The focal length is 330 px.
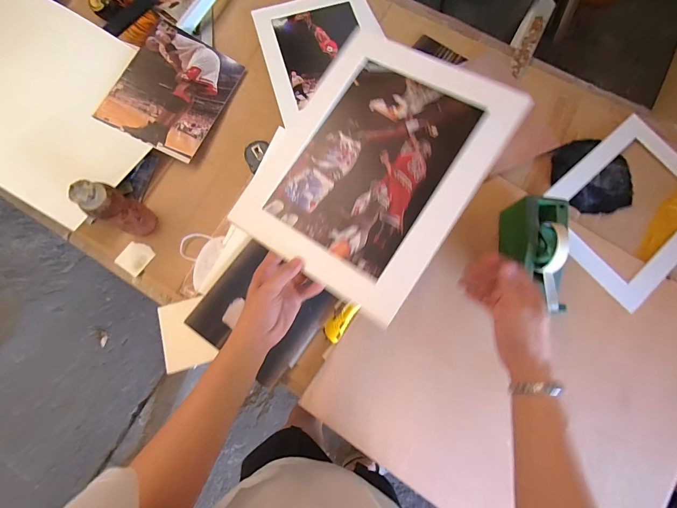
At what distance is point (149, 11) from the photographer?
0.739 meters

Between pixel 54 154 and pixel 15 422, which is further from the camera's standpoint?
pixel 15 422

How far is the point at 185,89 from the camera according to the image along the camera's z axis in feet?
2.265

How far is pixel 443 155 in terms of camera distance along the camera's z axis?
0.416m

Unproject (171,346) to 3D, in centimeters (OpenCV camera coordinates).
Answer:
(-30.6, 17.0, 59.5)

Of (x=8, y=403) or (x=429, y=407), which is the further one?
(x=8, y=403)

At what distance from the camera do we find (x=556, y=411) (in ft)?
1.144

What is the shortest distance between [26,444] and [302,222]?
165.5cm

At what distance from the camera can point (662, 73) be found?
1.585m

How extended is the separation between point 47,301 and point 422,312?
1.675m

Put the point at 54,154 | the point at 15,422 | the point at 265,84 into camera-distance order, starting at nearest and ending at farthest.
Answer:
the point at 265,84
the point at 54,154
the point at 15,422

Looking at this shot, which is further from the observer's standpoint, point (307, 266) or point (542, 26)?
point (542, 26)

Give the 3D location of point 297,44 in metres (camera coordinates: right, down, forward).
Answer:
(-0.092, -0.471, 0.733)

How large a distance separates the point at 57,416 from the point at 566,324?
1.784 m

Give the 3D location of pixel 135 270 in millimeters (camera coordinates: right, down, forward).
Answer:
(-397, 32, 637)

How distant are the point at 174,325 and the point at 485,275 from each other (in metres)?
0.537

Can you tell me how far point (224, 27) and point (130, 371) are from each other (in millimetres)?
1261

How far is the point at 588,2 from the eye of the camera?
1.539 metres

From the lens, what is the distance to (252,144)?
0.667 metres

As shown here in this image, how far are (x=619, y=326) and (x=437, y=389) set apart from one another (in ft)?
1.164

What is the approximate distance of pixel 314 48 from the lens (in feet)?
2.396

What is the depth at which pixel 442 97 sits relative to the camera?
1.423 ft

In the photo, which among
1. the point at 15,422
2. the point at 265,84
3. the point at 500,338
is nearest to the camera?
the point at 500,338
